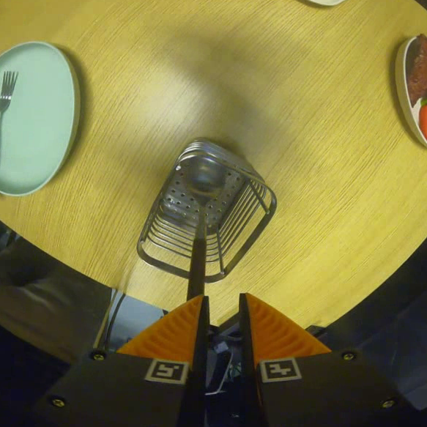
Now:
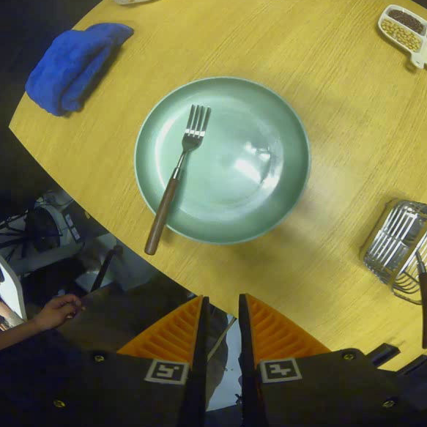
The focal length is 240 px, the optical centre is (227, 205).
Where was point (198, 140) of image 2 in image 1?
[6, 103]
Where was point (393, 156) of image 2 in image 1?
[194, 89]
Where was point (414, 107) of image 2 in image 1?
[241, 29]
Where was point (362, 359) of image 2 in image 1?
on the gripper
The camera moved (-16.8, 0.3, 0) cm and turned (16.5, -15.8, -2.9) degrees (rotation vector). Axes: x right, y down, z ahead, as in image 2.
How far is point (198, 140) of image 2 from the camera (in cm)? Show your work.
In image 1: (6, 103)
Lens distortion: too large to triangulate
Estimated depth ≈ 26.9 cm
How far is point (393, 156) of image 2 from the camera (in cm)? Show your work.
In image 1: (194, 89)
Lens distortion: too large to triangulate
Estimated depth ≈ 23.7 cm
